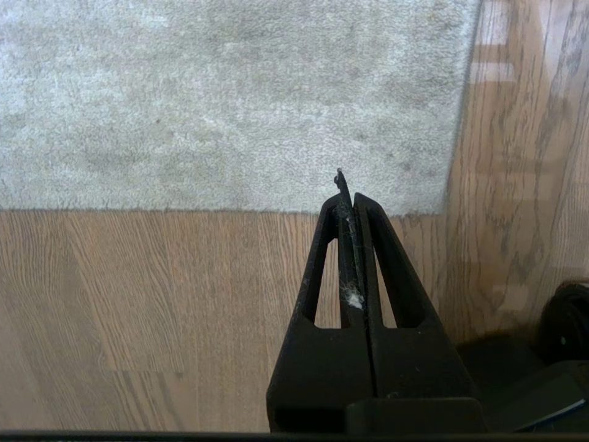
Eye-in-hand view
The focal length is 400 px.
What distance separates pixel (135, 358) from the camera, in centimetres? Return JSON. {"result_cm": 64.3}
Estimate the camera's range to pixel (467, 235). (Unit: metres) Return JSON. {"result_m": 0.501}
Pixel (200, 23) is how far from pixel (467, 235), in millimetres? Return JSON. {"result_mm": 399}
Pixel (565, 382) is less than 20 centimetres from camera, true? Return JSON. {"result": false}
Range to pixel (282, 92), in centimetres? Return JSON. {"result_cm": 43.8}
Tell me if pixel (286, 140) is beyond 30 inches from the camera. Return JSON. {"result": false}
